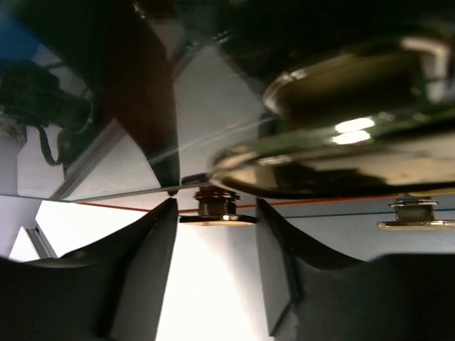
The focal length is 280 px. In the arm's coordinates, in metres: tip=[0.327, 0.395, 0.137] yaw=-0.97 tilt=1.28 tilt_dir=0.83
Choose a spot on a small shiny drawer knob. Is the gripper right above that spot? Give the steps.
Small shiny drawer knob: at (217, 214)
Going straight down, the gripper lands at: (215, 205)
Offset right in the image ≈ 0.002 m
Offset up in the image ≈ -0.005 m
Image right, in the arm's axes = (cos(yaw), sin(yaw)) = (cos(-0.97), sin(-0.97)) = (0.565, -0.825)
Image up, in the arm's axes = (-sin(yaw), cos(yaw)) = (0.825, 0.565)
Move = offset right × image right + offset up × image up = 0.002 × (0.565, -0.825) + (-0.005) × (0.825, 0.565) = (-0.003, -0.004) m
Goal = tip + move = (0.327, 0.395) + (-0.003, -0.004) = (0.324, 0.391) m
Length of the move = √((-0.003)² + (-0.004)²) = 0.005 m
Lined up (within 0.02 m)? 0.005 < 0.02, so yes
